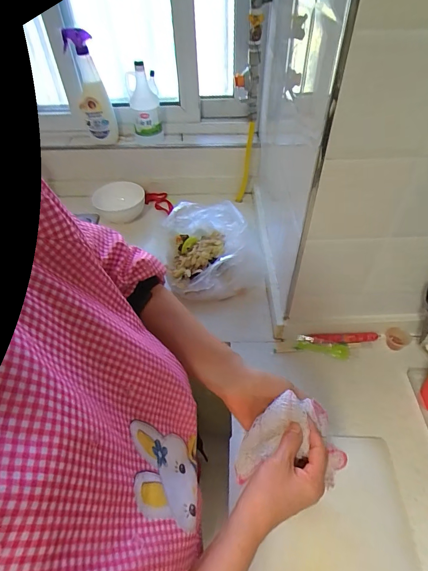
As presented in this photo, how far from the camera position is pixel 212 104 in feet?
3.829

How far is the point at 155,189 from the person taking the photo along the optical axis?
122.0 cm

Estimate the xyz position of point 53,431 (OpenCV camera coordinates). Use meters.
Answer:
(-0.096, 0.087, 0.212)

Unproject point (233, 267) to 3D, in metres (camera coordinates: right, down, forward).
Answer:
(0.046, -0.043, 0.852)

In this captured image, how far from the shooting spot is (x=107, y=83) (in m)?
1.088

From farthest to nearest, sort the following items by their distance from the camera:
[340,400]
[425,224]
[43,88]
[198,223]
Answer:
1. [43,88]
2. [198,223]
3. [340,400]
4. [425,224]

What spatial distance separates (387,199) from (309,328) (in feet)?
1.043

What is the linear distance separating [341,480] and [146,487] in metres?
0.437

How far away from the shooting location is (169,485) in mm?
320

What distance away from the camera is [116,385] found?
0.312m

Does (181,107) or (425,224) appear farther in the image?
(181,107)

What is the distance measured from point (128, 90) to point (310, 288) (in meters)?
0.852

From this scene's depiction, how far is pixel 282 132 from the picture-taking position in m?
1.110

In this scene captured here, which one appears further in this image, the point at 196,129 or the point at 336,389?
the point at 196,129

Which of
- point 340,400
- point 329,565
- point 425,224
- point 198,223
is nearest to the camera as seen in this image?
point 329,565

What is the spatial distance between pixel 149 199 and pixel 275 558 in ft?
3.457

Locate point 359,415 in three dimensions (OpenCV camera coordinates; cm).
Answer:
(28.0, 25.1, 68.4)

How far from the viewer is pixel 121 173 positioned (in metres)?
1.232

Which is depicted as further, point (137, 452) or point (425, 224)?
point (425, 224)

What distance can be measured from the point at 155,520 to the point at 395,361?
64.8 centimetres

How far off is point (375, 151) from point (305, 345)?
1.416 feet

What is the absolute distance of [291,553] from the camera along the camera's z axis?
535 mm

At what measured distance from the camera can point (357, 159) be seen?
511 millimetres
